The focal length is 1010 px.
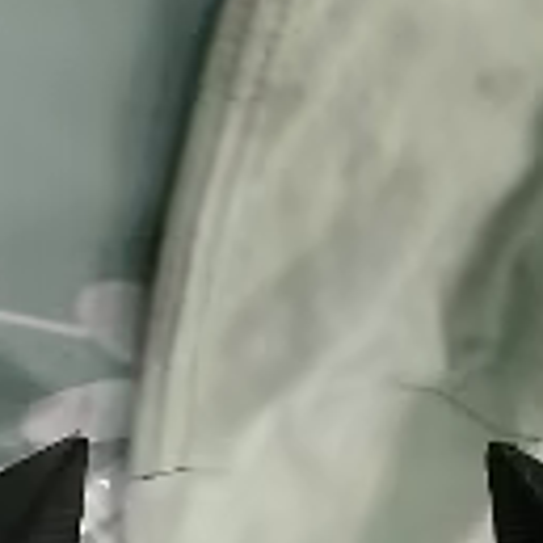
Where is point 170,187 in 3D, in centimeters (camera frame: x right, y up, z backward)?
(-1.7, 1.4, -17.3)

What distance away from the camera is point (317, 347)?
224 millimetres

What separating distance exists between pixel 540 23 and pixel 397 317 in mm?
75

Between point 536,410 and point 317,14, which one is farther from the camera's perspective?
point 536,410

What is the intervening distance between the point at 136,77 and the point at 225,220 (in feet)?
0.120

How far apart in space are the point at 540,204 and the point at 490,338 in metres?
0.040

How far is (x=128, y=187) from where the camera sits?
16.6 cm

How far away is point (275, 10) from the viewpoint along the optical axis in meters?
0.172

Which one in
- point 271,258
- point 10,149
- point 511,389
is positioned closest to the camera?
point 10,149

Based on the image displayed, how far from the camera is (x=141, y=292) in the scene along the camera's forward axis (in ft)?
0.587

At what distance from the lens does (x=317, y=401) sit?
0.766 ft

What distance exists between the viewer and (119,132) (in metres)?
0.160

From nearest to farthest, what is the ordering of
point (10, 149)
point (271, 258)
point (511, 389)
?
1. point (10, 149)
2. point (271, 258)
3. point (511, 389)

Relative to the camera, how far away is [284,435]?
0.230m

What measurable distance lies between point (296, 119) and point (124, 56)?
4.2 cm

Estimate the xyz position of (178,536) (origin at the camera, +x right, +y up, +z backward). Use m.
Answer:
(-0.020, -0.058, -0.219)

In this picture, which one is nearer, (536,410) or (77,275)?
(77,275)

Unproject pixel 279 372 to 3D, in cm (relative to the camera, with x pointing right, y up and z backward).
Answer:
(0.2, -2.2, -21.8)

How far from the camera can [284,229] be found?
0.650 ft

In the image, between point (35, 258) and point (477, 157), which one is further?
point (477, 157)

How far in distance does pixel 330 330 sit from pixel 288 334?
0.045 feet

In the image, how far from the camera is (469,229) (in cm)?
24.8
